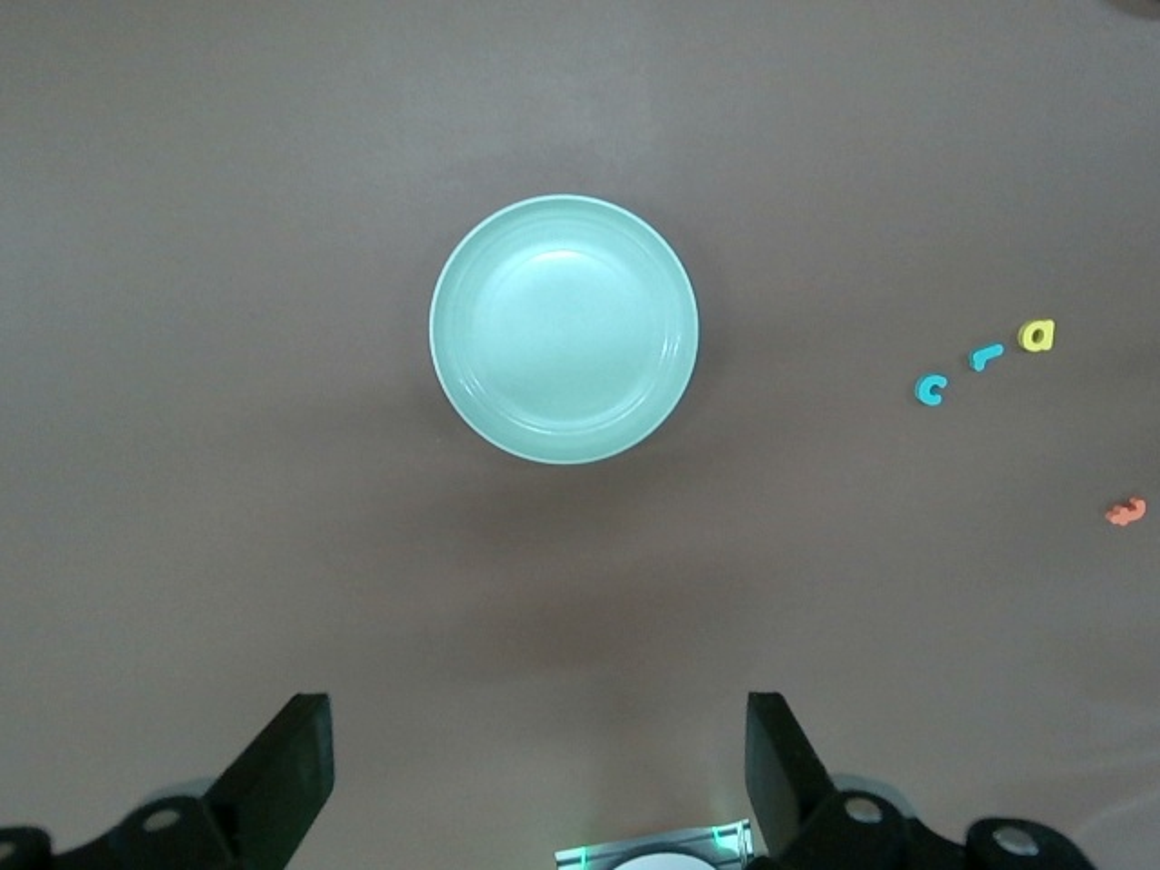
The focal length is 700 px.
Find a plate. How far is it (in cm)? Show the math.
Pixel: (562, 307)
Endpoints: (563, 194), (563, 463)
Apparent size = 463 − 194 = 269 px
Actual size ≈ 19.6 cm
Depth = focal length × actual size ÷ apparent size = 700 × 19.6 ÷ 269 = 51.0 cm
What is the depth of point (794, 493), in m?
0.586
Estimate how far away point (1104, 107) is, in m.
0.517
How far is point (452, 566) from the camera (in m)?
0.584
